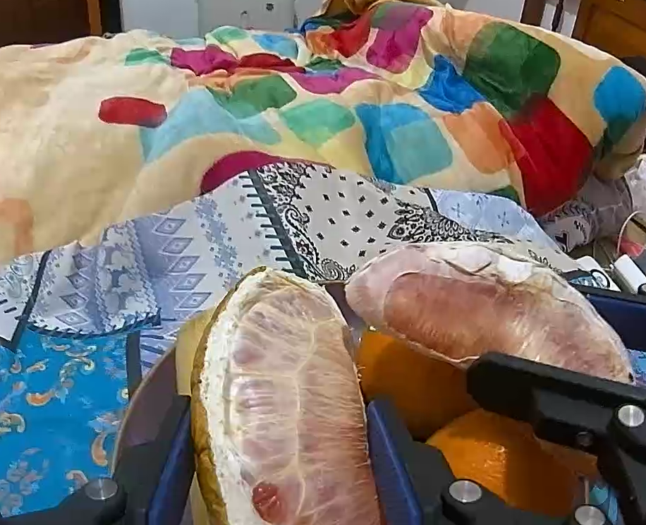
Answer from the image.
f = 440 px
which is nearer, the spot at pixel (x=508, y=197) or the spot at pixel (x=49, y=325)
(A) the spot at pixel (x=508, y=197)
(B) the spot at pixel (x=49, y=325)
(B)
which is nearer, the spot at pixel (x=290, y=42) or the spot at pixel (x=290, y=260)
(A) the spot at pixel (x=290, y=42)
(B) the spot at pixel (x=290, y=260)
(B)
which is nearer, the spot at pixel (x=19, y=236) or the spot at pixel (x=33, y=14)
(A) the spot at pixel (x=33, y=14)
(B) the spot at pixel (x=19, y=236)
(B)
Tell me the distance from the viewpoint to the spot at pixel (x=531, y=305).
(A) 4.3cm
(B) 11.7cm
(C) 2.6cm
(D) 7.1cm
(B)
